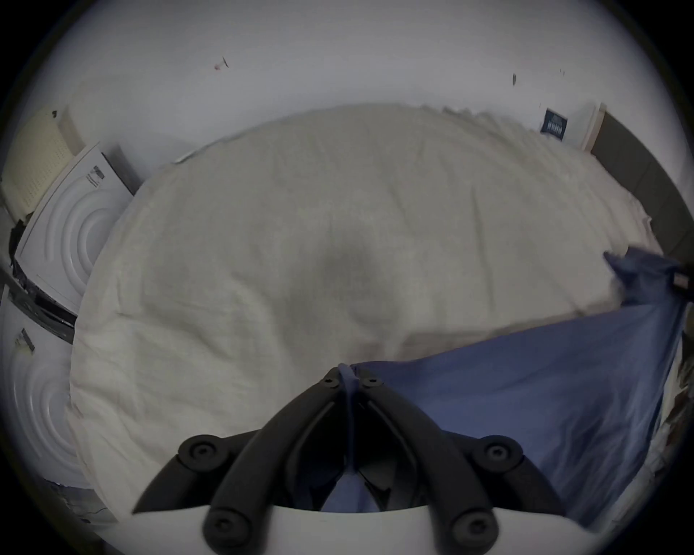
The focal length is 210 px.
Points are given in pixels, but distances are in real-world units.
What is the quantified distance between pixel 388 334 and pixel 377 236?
9.9 cm

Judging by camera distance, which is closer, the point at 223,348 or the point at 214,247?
the point at 223,348

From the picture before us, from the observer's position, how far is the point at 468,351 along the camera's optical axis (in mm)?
143

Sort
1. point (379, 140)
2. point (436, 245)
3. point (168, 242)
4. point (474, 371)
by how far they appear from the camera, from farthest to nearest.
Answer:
point (379, 140), point (168, 242), point (436, 245), point (474, 371)

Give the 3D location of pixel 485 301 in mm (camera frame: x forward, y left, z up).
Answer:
(162, -127, -21)

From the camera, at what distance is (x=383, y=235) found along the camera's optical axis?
0.676ft

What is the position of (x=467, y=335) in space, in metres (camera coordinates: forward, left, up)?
(0.150, -0.101, -0.048)

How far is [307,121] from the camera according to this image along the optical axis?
409 millimetres

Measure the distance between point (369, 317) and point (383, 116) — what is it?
47.4cm

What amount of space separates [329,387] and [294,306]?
10.1 centimetres

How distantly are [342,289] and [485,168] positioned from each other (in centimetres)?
30.9

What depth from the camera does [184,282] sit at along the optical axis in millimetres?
204

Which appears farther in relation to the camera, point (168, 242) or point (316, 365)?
point (168, 242)

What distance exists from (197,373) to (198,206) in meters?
0.277

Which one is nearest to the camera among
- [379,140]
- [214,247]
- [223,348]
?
[223,348]

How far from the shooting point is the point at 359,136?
0.328 m

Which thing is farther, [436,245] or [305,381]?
[436,245]

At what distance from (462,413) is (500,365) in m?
0.052

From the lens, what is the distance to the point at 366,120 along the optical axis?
1.225 feet

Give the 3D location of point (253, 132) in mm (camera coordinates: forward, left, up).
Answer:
(438, 260, 405)

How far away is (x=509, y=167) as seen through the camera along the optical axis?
26.1cm

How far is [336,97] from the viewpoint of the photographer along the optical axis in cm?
48.1

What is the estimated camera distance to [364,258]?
0.638ft
